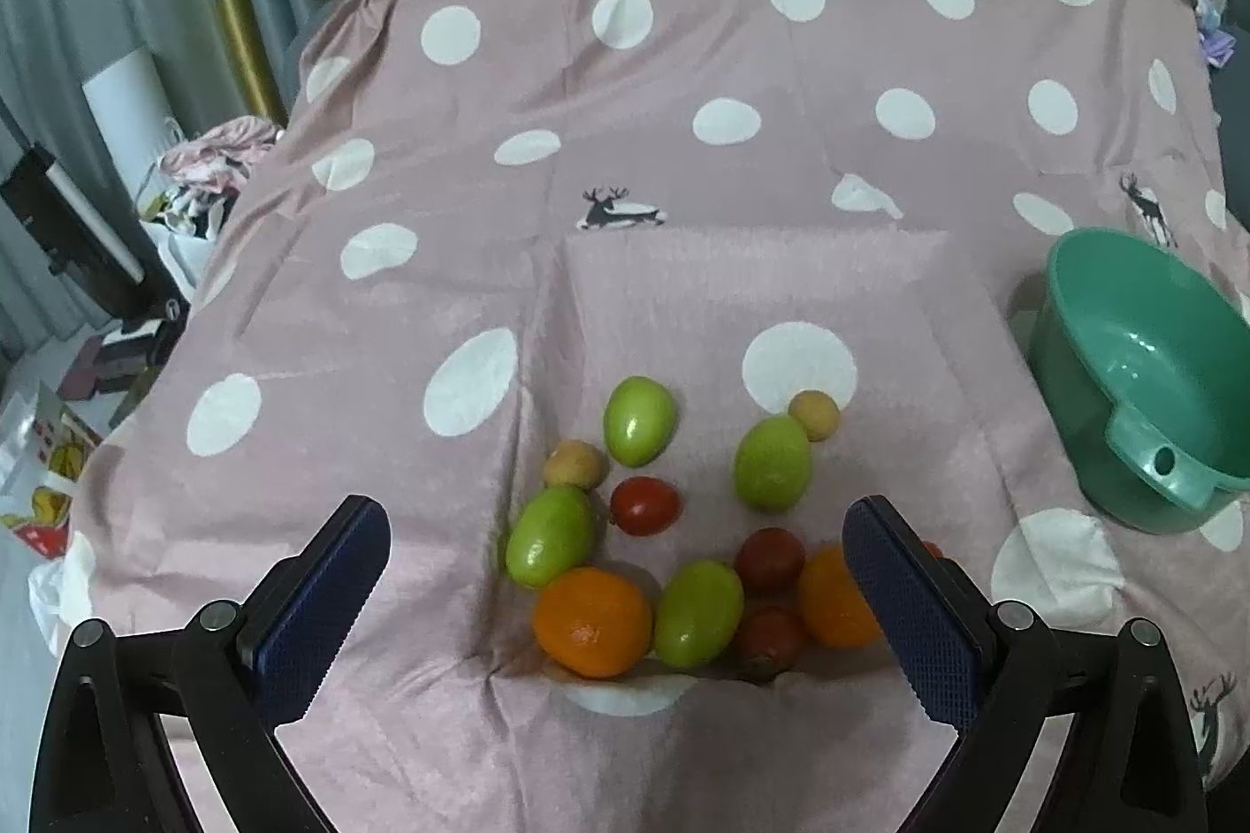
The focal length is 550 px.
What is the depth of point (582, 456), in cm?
25.3
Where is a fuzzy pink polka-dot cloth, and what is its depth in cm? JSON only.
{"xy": [738, 170], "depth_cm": 45.7}
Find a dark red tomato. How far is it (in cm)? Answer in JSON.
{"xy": [645, 504], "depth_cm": 23.3}
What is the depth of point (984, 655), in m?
0.054
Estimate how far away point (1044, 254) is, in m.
0.346
